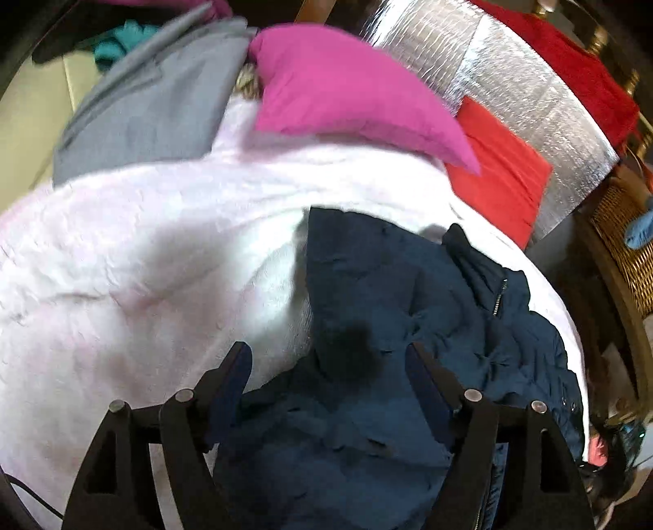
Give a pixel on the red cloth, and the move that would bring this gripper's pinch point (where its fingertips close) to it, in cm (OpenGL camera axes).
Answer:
[502, 171], offset (50.8, 34.4, -41.0)

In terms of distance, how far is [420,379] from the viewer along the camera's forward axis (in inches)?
3.45

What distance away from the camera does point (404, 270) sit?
0.225m

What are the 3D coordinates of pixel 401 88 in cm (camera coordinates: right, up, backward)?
(10.2, 25.5, -25.3)

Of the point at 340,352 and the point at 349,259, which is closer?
the point at 340,352

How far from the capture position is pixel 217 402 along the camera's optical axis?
69 millimetres

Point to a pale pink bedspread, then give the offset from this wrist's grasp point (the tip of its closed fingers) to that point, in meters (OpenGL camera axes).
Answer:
(143, 253), offset (-0.154, 0.056, -0.040)

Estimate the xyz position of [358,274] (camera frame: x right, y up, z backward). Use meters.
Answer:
(0.026, 0.003, -0.195)

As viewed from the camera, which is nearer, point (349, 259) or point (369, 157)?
point (349, 259)

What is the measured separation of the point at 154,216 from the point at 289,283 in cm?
15.3

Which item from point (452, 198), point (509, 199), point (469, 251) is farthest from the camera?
point (509, 199)

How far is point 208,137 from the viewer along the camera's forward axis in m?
0.297

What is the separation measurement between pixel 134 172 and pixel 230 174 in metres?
0.131

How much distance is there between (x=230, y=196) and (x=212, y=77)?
227mm

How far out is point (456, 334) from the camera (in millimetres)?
189

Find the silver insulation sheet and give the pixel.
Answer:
(530, 102)

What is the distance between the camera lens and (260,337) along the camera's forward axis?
0.581 ft

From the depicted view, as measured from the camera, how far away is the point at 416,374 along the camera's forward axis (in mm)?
93

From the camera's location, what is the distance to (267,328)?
7.19 inches

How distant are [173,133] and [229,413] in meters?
0.347
